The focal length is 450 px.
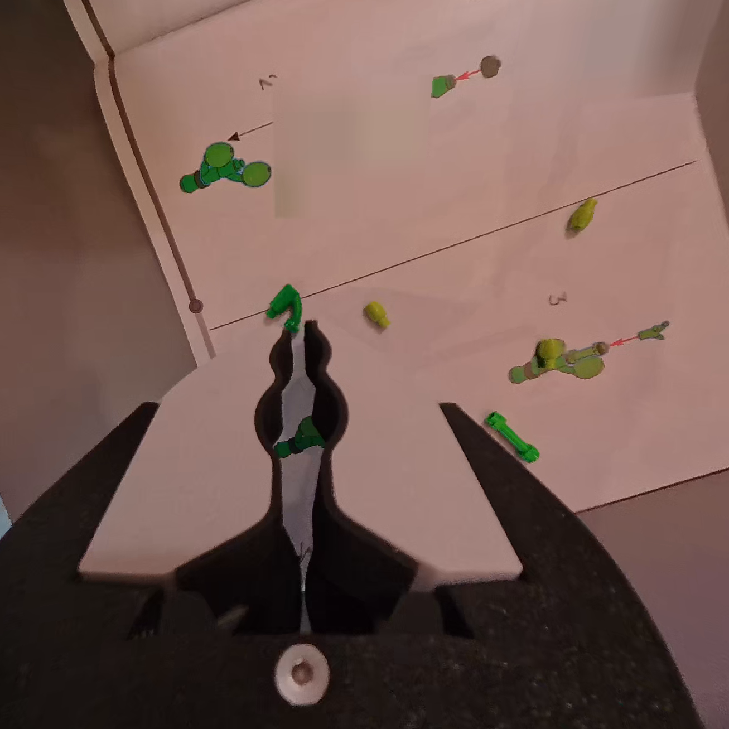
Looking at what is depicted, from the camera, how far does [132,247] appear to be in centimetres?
14.6

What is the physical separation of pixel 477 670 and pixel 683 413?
14.2 cm

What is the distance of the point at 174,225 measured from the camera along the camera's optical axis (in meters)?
0.15

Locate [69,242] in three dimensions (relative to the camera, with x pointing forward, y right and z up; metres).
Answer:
(0.144, -0.105, 0.043)

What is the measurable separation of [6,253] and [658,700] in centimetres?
19.8

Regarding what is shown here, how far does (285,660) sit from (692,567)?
165 millimetres

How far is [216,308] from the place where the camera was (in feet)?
0.49

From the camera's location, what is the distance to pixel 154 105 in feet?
0.47

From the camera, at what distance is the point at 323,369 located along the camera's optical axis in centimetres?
10.4

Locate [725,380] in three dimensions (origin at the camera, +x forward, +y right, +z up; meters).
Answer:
(0.162, 0.112, -0.005)

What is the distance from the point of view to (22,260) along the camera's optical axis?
0.14m

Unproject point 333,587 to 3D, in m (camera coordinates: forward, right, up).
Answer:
(0.155, -0.013, -0.077)

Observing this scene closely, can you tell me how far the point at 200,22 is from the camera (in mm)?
142

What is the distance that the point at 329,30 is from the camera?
0.14m

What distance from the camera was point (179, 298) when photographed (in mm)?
148
